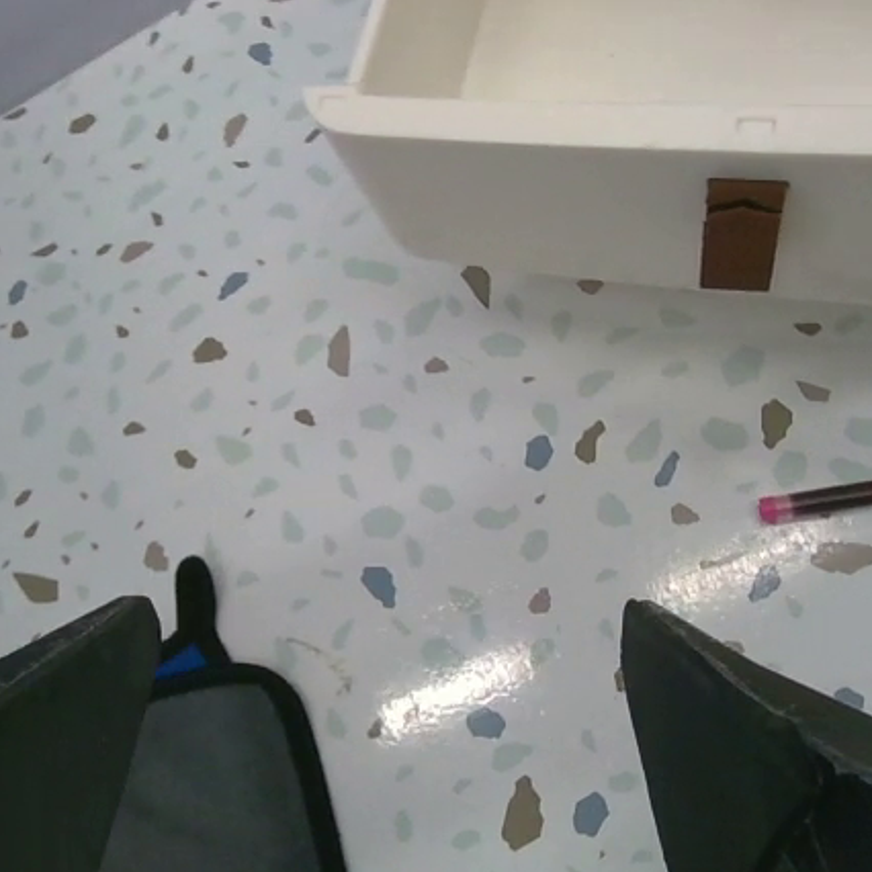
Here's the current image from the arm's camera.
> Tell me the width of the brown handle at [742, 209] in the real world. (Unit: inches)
0.7
